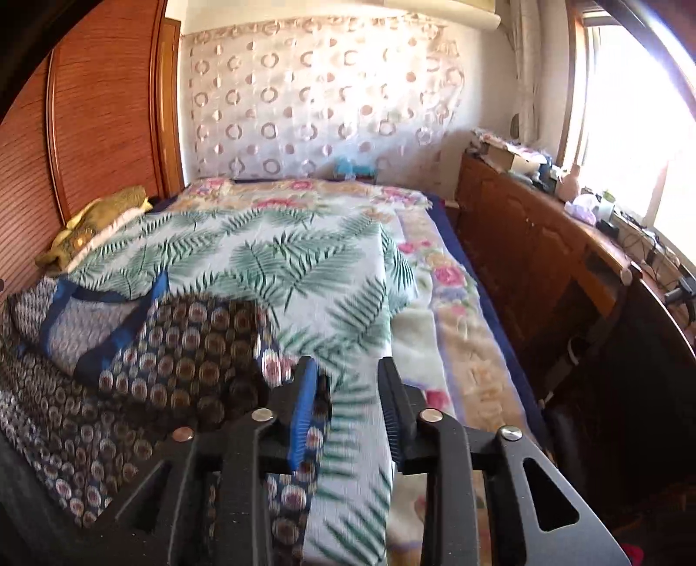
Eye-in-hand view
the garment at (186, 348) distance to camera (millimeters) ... 157
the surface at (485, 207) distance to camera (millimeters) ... 1496
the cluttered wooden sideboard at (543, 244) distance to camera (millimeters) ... 972
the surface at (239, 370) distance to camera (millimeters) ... 154
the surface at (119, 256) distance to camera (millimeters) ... 314
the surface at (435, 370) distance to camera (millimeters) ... 502
